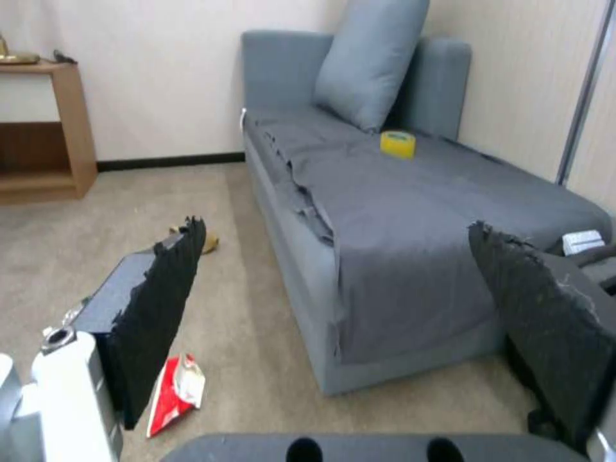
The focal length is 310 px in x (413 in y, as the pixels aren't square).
true distance the point at 374,146 to the point at 544,115 (mm) = 520
distance from camera to the point at 315,251 (mm) = 616
the point at 227,244 distance from lens (mm) = 1224
the point at 120,233/the point at 544,115 farther from lens = point at 120,233
the point at 252,88 observed depth (mm) = 1717
the point at 340,147 distance from lens (mm) = 1076
distance from camera to the point at 374,146 (mm) = 1104
